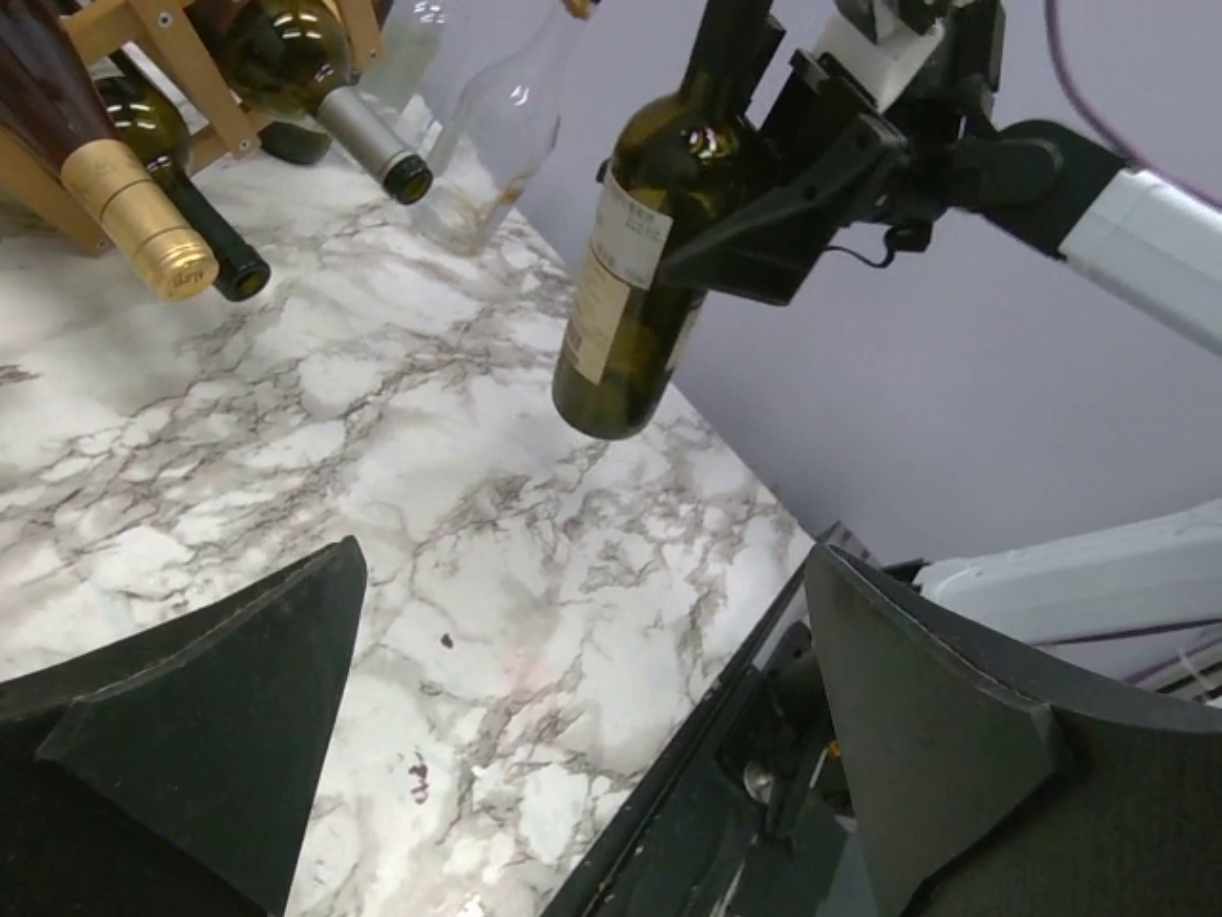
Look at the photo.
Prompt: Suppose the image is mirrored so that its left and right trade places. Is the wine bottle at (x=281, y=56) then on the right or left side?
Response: Right

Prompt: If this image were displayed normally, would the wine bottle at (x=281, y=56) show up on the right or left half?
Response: Left

